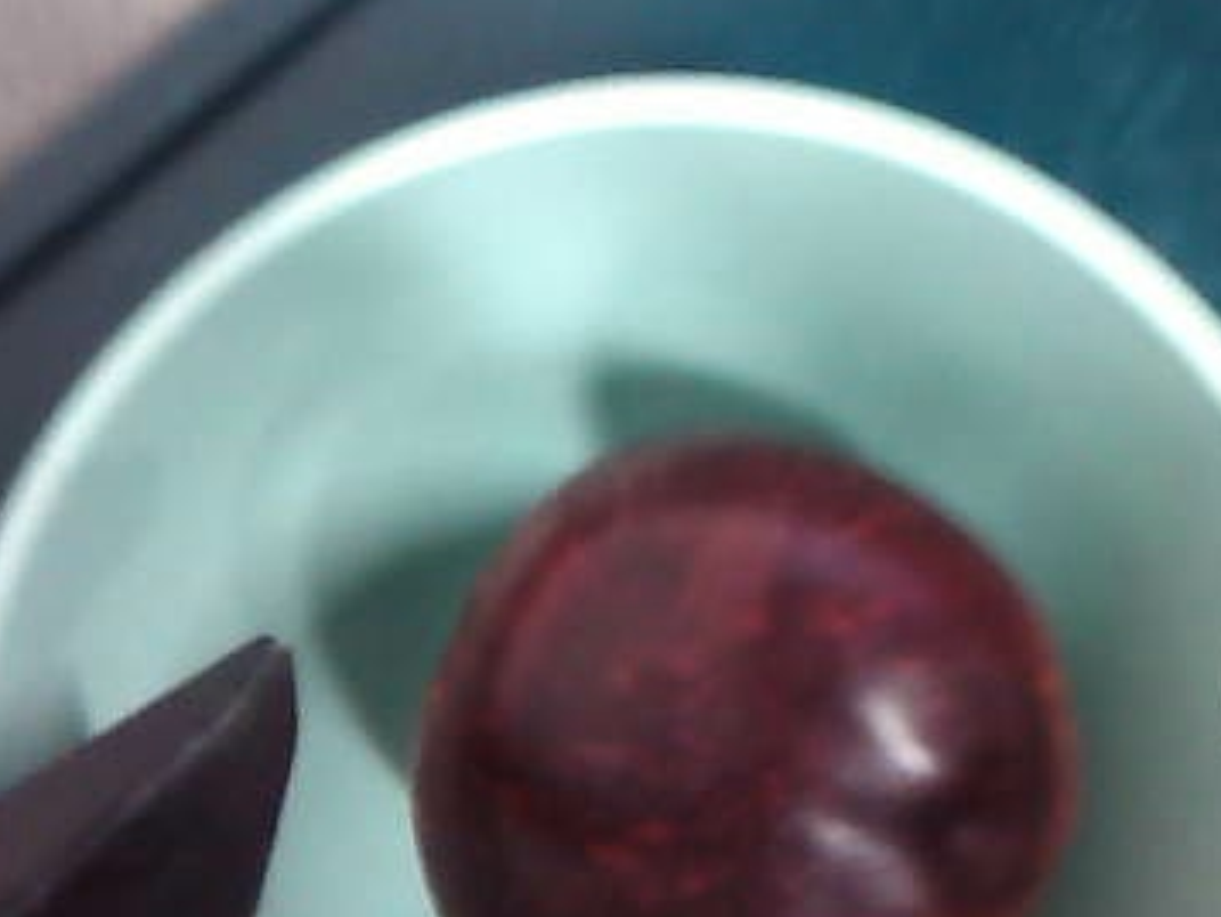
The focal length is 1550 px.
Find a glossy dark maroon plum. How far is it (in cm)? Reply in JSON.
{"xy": [743, 768], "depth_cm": 13.0}
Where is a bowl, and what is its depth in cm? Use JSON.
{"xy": [531, 282], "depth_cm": 17.4}
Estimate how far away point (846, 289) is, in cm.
17.4
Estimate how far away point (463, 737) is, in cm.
13.9
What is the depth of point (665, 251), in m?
0.174
